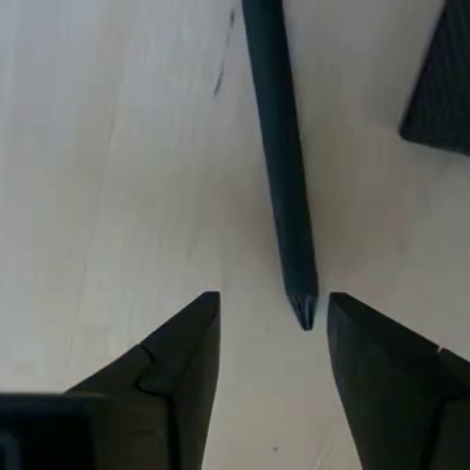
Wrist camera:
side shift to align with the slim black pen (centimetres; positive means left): -0.5
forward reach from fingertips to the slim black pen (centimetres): 2.0
